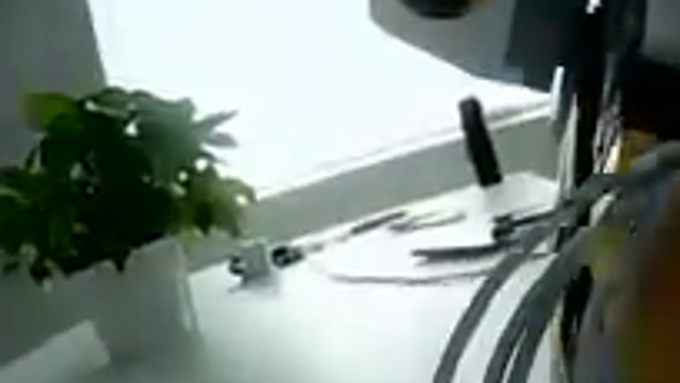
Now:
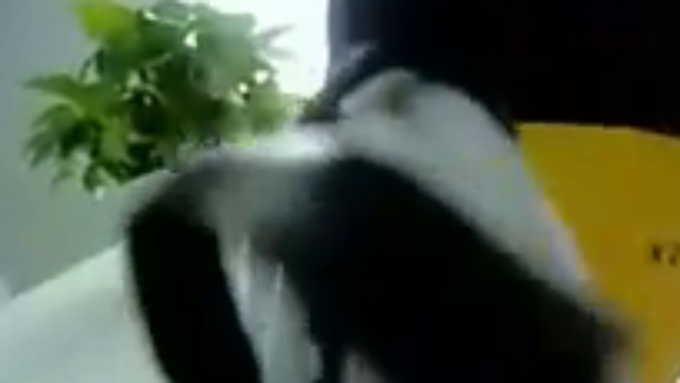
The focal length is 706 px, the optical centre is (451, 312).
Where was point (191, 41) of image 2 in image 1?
[132, 130]
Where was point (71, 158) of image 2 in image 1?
[18, 249]
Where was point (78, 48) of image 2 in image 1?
[22, 138]
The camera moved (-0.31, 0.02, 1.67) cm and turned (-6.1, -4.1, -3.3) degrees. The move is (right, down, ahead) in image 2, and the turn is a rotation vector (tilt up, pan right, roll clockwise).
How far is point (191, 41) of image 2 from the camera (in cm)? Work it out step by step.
Match in image 1: (132, 130)
Lens distortion: too large to triangulate
Depth ≈ 75.0 cm
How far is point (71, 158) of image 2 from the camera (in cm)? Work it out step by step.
Match in image 1: (18, 249)
Lens distortion: too large to triangulate
Depth ≈ 78.9 cm
